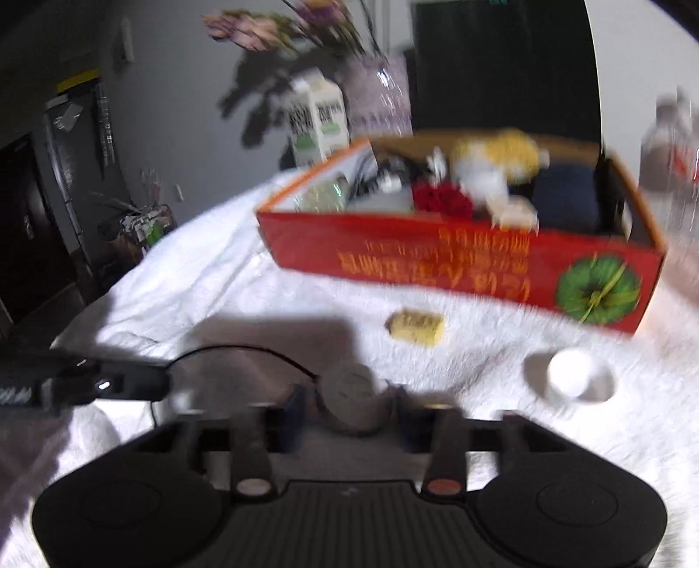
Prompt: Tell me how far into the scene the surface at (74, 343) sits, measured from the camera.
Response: Approximately 0.262 m

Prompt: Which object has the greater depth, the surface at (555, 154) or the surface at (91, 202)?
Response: The surface at (91, 202)

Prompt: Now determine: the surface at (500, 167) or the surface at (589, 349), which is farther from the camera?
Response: The surface at (500, 167)

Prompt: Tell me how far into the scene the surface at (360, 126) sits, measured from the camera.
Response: Approximately 0.435 m

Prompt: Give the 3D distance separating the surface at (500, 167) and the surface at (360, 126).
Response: Approximately 0.263 m

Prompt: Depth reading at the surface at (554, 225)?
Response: Approximately 0.210 m

